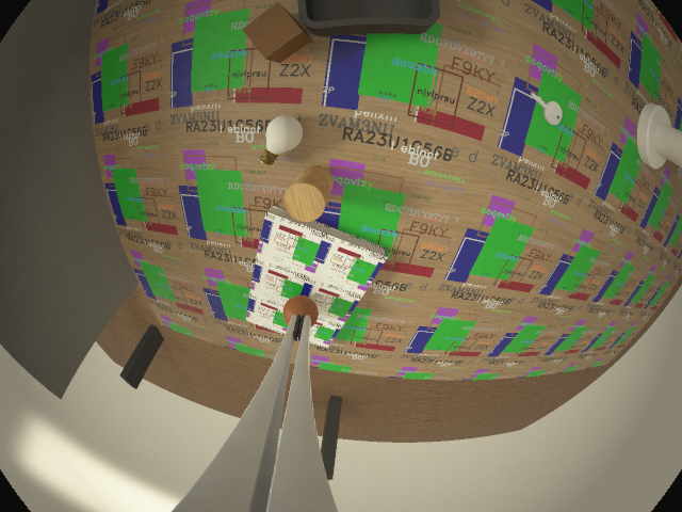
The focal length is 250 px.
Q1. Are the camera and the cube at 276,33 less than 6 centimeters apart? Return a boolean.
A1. False

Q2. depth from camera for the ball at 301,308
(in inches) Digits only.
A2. 10.7

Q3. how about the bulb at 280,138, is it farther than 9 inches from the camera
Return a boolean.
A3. False

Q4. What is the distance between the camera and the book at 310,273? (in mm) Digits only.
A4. 280

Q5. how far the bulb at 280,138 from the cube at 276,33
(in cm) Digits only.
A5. 8.6

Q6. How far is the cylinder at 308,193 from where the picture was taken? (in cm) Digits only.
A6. 18.6

